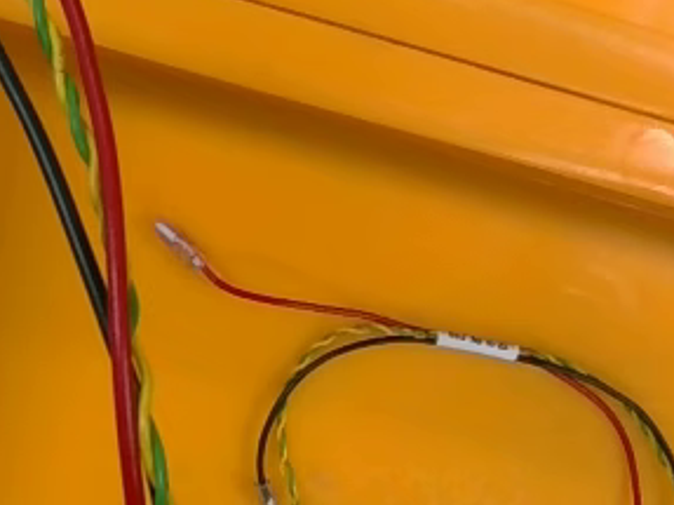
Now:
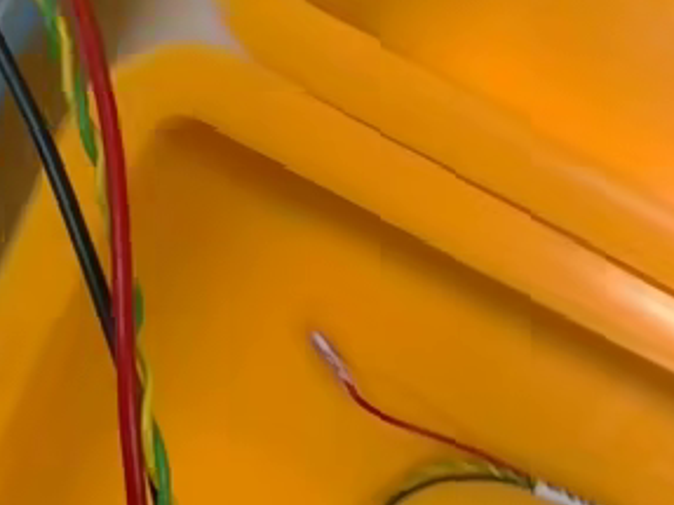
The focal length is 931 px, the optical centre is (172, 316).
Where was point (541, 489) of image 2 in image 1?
[443, 340]
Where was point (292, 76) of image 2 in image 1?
out of view
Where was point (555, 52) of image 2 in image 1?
out of view
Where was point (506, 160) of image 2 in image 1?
out of view
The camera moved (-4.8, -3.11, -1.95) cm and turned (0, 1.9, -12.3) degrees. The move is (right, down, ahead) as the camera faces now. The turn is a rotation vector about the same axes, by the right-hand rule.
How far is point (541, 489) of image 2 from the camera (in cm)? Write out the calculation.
Same point in image 1: (443, 340)
Lens distortion: small
Without the rotation = (443, 340) rotated by (0, -1.9, 12.3) degrees = (399, 393)
Parallax in x = 399 - 541 = -142 px
Pixels from centre = 399 - 172 = 227 px
Depth = (focal length * move right - pixels from centre * move ahead) / parallax = (931 * (-4.8) - 227 * (-1.95)) / (-142) = (-4468.8 - (-442.65)) / (-142) = -4026.15 / (-142) = 28.4 cm
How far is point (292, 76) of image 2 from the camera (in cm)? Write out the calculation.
Same point in image 1: out of view, so can't triangulate
Depth by eye: about 18.8 cm
